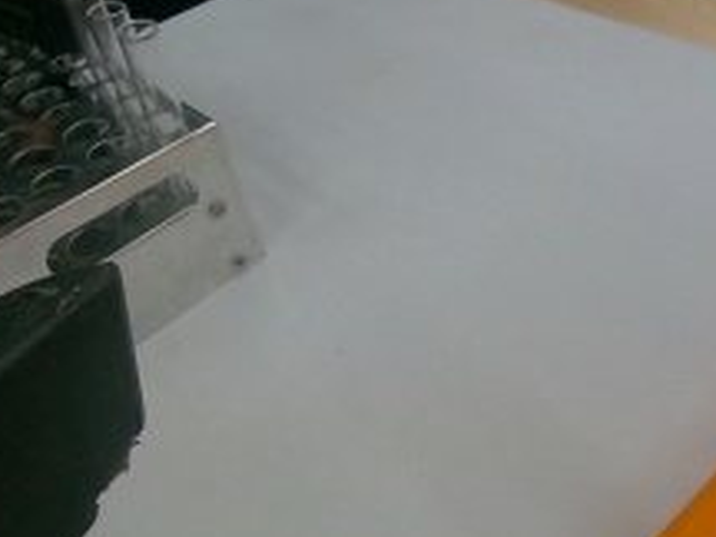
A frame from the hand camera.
The range from the camera to the surface at (462, 386) is twenty-seven centimetres.
Given the surface at (614, 240) and the surface at (545, 8), the farther one from the lens is the surface at (545, 8).
The segment joining the surface at (515, 190) and the surface at (462, 386) has a length of twelve centimetres.
The distance separating the surface at (545, 8) and the surface at (114, 147) is roughly thirty-one centimetres.
Out of the surface at (77, 174) and the surface at (478, 117), the one further from the camera is the surface at (478, 117).
The image puts the surface at (114, 147) at a depth of thirty centimetres.
The depth at the surface at (515, 190) is thirty-four centimetres.
